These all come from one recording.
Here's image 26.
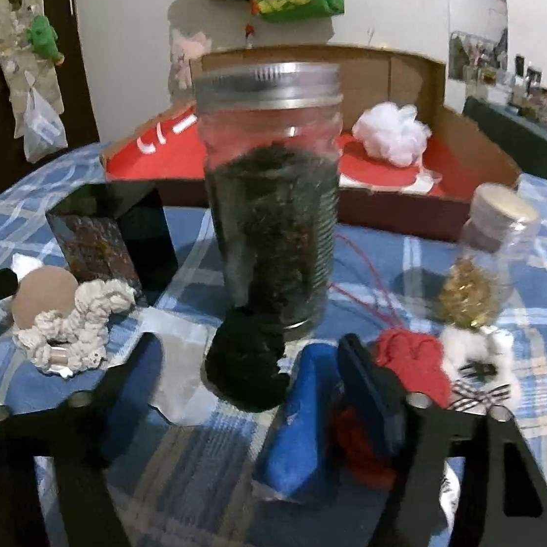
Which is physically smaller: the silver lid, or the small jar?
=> the silver lid
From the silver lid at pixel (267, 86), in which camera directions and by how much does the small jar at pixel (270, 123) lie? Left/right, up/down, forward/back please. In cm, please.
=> 0.1 cm to the right; 1.0 cm down; 0.8 cm forward
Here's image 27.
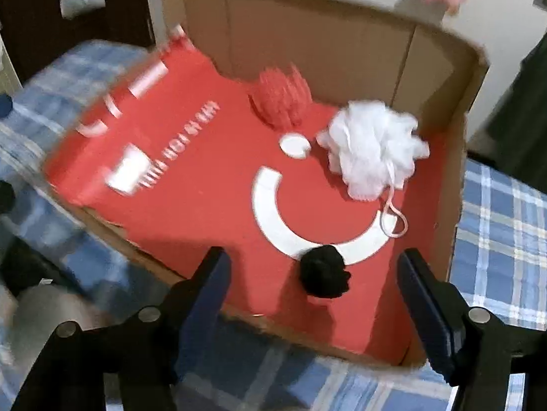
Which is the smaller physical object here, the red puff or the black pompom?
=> the black pompom
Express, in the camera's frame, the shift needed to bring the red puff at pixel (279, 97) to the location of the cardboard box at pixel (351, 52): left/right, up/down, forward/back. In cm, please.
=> 7.6 cm to the right; 5.2 cm up; 0.1 cm forward
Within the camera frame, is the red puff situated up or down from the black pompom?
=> up
